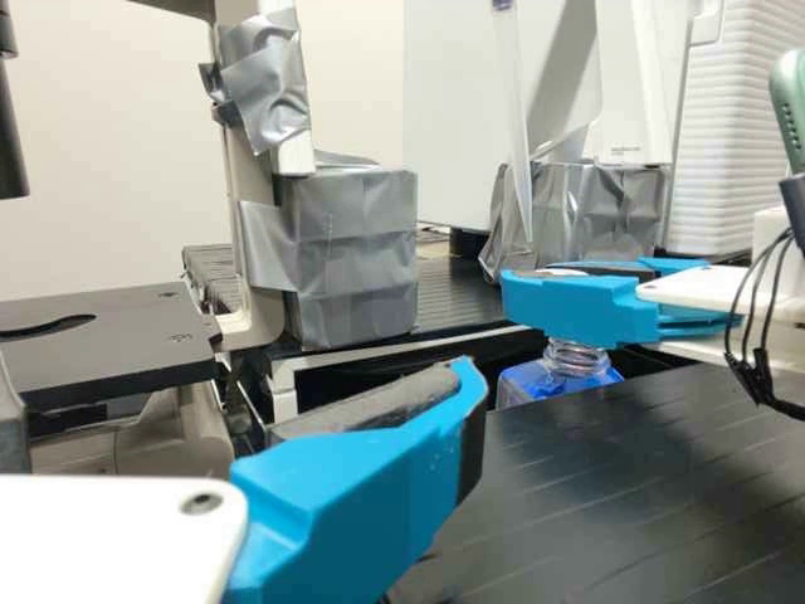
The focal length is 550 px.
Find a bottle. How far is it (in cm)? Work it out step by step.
Position in the image: (569, 368)
Endpoints: (499, 380), (608, 355)
Size in the image = sqrt((608 - 499)^2 + (380 - 355)^2) = 112 px
Physical size ≈ 7.2 cm
Distance from the camera = focal length * physical size / size in the image = 550 * 7.2 / 112 = 35.4 cm
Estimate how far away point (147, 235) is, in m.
1.028
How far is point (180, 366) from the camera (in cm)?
27.3
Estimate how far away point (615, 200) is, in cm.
41.6
